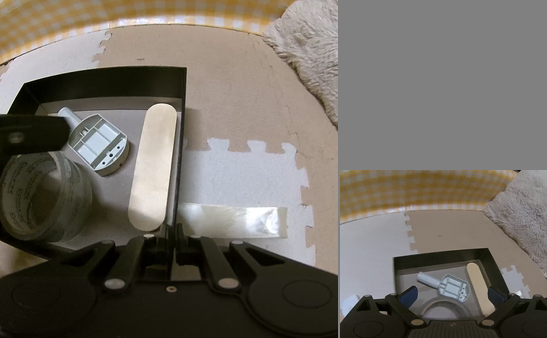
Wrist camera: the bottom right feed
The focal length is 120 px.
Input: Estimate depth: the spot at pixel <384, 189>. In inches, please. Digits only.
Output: 11.1
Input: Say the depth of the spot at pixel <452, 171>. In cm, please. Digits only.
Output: 29.1
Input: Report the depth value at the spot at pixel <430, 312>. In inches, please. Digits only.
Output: 8.5
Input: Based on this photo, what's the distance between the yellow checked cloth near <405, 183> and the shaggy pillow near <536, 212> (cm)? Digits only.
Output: 43.6
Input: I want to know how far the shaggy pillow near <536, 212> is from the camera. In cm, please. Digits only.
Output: 30.5
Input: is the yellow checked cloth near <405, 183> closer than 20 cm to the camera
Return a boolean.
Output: False
